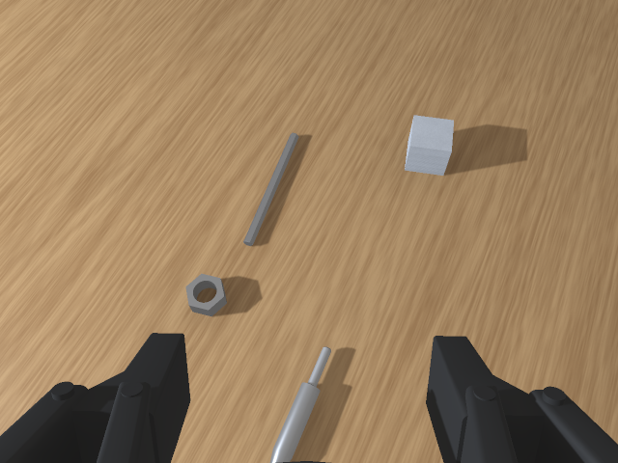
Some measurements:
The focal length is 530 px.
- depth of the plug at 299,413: 0.212 m
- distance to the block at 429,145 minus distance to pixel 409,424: 0.045 m
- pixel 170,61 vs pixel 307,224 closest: pixel 307,224
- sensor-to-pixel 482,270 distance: 0.250 m
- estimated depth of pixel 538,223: 0.262 m
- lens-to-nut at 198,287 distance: 0.244 m
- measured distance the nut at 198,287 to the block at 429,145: 0.131 m
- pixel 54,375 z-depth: 0.230 m
